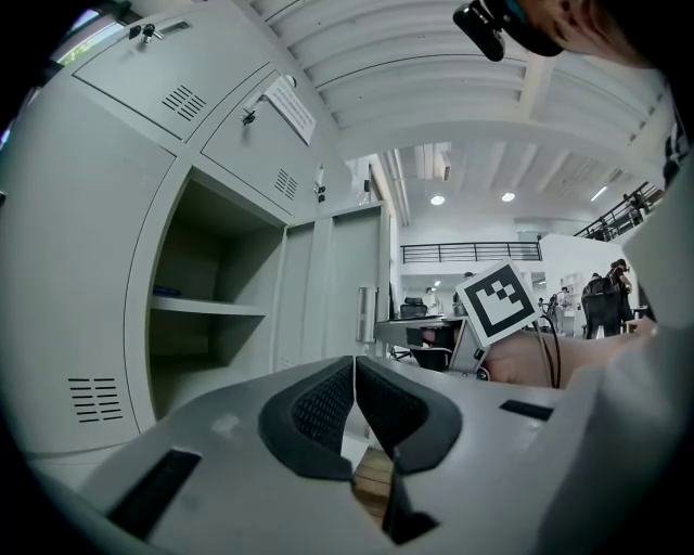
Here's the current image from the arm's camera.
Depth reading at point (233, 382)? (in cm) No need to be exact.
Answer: 34 cm
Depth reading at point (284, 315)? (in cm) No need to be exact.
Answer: 35 cm
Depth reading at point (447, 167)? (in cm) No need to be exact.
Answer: 367 cm
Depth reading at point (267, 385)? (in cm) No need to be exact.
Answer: 6 cm
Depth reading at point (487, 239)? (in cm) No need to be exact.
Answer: 492 cm
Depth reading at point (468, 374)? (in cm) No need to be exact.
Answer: 13 cm
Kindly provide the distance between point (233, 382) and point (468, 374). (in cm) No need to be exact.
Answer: 51 cm
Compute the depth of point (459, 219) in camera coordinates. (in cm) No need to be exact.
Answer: 541 cm
